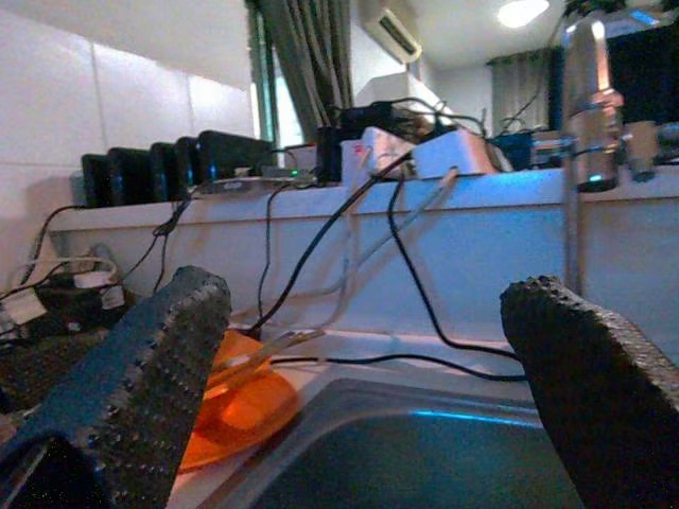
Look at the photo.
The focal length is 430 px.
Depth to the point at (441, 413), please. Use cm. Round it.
44 centimetres
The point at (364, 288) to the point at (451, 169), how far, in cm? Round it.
19 centimetres
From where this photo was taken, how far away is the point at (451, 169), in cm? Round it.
45 centimetres
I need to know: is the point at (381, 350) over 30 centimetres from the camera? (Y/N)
Y
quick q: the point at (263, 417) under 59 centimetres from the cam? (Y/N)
Y
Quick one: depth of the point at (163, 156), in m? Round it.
0.76 metres
